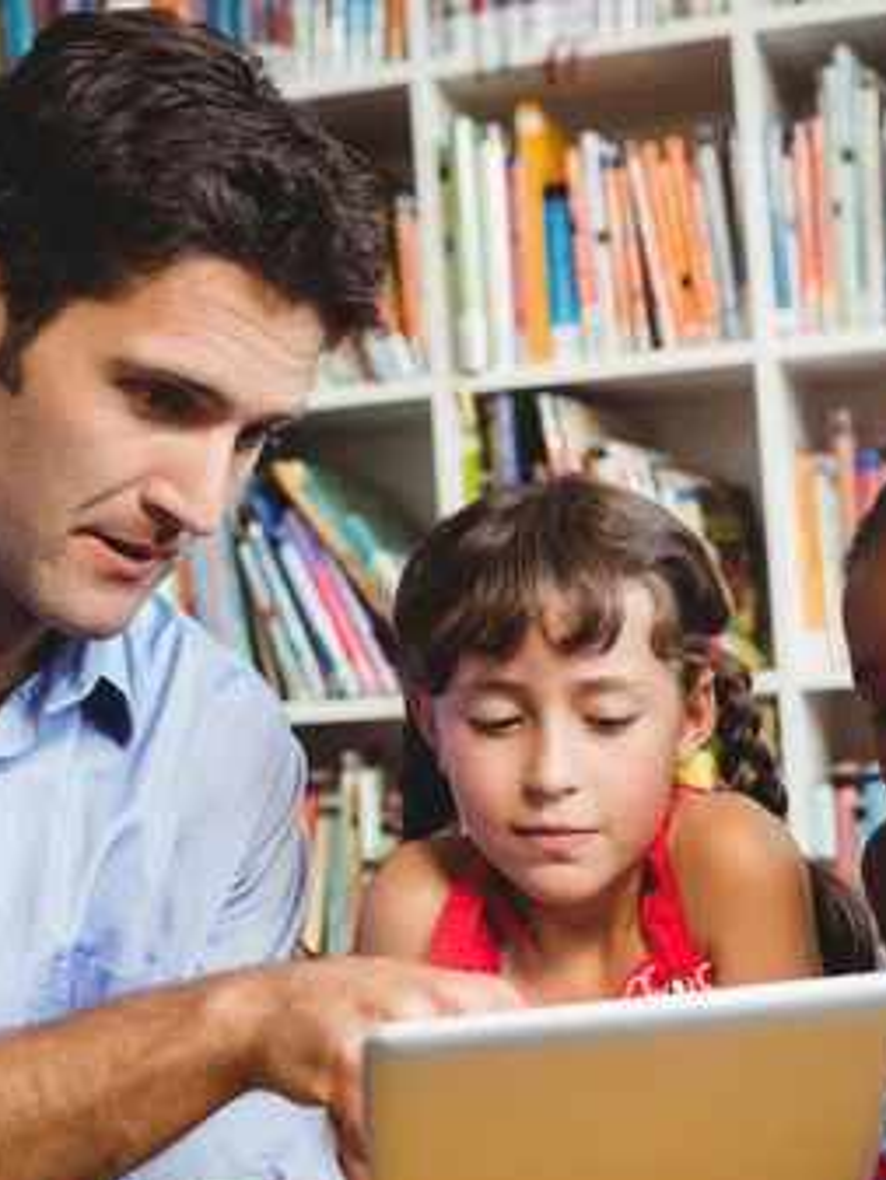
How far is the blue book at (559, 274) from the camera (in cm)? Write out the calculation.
Endpoints: (556, 185), (565, 343)
Actual size: about 24.1 cm
Size in pixels = sqrt((565 - 556)^2 + (343 - 185)^2) = 158 px
Focal length: about 1630 px
Distance = focal length * actual size / size in pixels = 1630 * 24.1 / 158 = 248.6 cm
